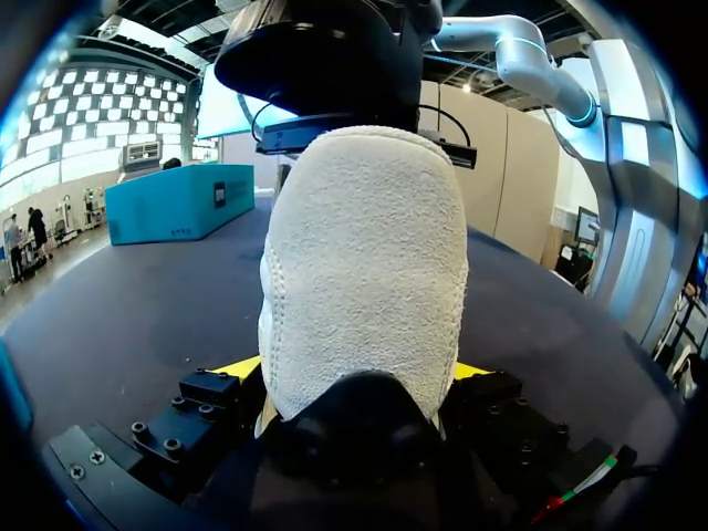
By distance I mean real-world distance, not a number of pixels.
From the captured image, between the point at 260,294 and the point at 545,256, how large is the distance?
123.63 inches

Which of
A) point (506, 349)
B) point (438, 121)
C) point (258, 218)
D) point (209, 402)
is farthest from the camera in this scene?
point (438, 121)

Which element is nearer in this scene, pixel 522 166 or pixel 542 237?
pixel 522 166

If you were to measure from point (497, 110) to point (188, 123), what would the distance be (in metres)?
6.41

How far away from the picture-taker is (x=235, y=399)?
6.2cm

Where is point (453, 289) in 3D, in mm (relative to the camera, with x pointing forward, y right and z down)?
(61, 28, 5)

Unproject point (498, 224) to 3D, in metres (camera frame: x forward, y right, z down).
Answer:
(2.155, 1.592, -0.512)

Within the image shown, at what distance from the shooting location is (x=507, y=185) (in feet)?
6.40

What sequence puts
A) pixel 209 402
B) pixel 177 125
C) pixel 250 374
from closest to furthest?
pixel 209 402 < pixel 250 374 < pixel 177 125

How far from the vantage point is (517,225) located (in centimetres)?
212.9

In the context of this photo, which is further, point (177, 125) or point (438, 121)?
point (177, 125)

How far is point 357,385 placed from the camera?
5.5 centimetres

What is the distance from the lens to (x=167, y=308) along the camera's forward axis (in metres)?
0.17

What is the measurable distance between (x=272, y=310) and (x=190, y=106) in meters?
6.89

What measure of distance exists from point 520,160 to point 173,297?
111.02 inches

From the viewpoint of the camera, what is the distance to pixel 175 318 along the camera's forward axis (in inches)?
6.35

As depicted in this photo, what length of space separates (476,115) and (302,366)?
8.371 feet

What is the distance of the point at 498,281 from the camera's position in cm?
26.8

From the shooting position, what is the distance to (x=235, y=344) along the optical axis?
14.6 centimetres

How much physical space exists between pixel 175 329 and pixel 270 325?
15.2 centimetres

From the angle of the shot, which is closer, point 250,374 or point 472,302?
point 250,374

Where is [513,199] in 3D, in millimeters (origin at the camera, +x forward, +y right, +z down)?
(2008, 1752, -773)

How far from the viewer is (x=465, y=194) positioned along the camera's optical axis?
205.4 cm
